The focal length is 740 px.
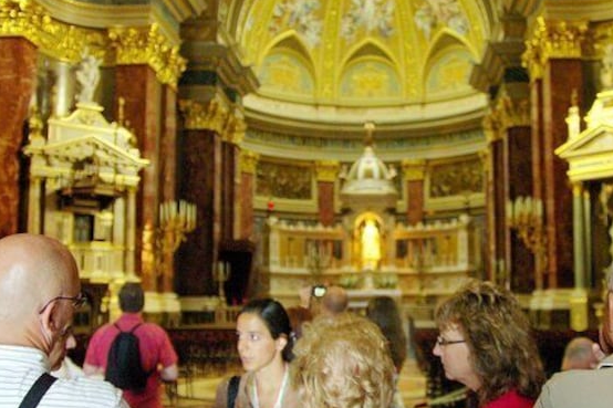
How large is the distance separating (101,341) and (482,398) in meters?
3.23

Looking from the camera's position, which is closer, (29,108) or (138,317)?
(138,317)

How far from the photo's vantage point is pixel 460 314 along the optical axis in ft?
8.29

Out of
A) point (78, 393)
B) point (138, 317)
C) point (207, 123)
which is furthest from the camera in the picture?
point (207, 123)

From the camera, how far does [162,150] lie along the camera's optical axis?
49.5 feet

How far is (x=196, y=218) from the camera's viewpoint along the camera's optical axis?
17.0 metres

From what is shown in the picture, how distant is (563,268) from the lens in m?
12.3

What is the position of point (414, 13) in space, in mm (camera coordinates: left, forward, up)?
(-4170, 28528, 7339)

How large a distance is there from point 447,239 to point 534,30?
13.3 m

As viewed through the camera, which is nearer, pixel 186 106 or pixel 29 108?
pixel 29 108

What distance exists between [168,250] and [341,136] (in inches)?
600

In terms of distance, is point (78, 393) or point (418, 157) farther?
point (418, 157)

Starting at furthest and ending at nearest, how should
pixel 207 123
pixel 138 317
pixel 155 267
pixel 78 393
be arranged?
pixel 207 123 → pixel 155 267 → pixel 138 317 → pixel 78 393

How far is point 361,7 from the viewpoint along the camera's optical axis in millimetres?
28790

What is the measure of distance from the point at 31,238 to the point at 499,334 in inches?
58.0

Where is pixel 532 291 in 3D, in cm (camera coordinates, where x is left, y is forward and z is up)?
(-498, 1599, -192)

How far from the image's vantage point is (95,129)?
12720 millimetres

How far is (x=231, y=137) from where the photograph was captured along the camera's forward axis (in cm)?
2005

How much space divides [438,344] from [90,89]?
1157 centimetres

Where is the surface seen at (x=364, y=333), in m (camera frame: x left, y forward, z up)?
(-0.15, 1.89, -0.33)

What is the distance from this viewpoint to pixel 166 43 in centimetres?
1458

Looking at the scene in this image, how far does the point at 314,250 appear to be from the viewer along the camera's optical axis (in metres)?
26.6

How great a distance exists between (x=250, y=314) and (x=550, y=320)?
10.3 m
